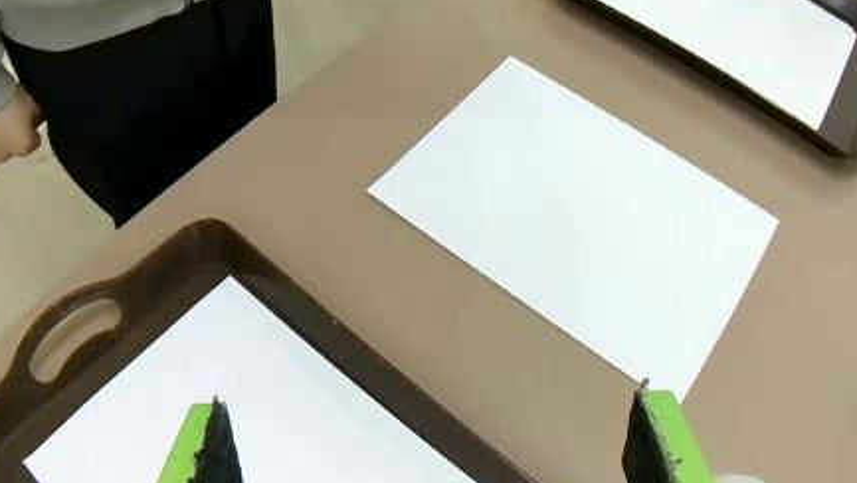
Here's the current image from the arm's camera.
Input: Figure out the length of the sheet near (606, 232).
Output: 293 mm
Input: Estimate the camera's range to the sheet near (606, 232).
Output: 569 mm
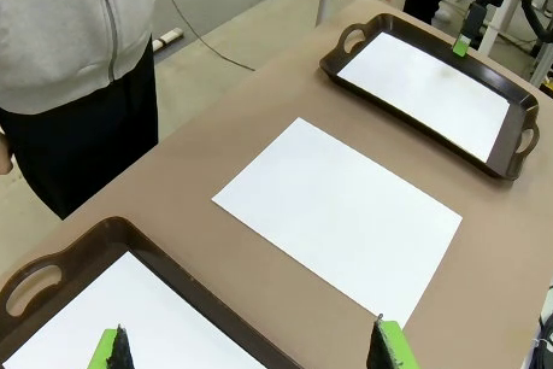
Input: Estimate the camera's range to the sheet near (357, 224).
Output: 569 mm
